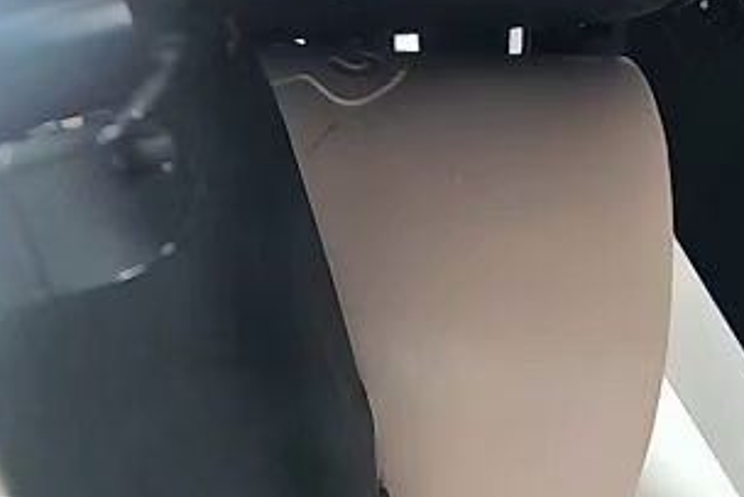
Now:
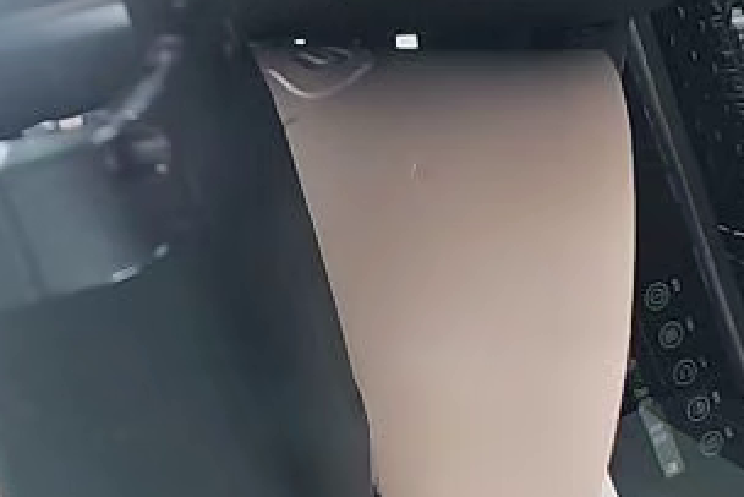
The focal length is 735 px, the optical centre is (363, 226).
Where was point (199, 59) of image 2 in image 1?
on the gripper
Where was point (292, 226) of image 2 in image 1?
on the gripper
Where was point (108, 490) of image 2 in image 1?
on the gripper
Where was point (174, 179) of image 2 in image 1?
on the gripper
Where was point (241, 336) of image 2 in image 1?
on the gripper
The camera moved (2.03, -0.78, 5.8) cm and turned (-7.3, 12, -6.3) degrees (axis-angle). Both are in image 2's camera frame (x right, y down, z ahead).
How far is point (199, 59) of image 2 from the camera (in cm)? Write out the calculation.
Same point in image 1: it moves with the camera, so can't triangulate
Depth ≈ 5.9 cm
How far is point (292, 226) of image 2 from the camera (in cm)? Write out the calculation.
Same point in image 1: it moves with the camera, so can't triangulate
Depth ≈ 7.0 cm
